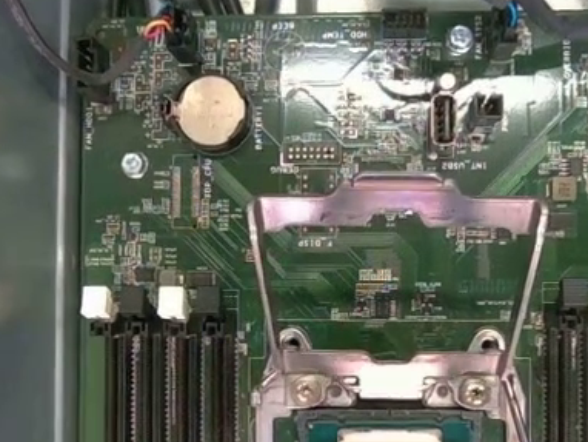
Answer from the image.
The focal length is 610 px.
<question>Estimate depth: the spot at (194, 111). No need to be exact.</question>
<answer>approx. 179mm</answer>
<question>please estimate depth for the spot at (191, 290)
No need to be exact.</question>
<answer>approx. 175mm</answer>
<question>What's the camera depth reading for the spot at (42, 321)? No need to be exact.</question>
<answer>approx. 169mm</answer>
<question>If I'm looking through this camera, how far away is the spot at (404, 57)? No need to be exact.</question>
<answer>approx. 178mm</answer>
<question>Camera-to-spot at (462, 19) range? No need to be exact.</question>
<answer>approx. 177mm</answer>
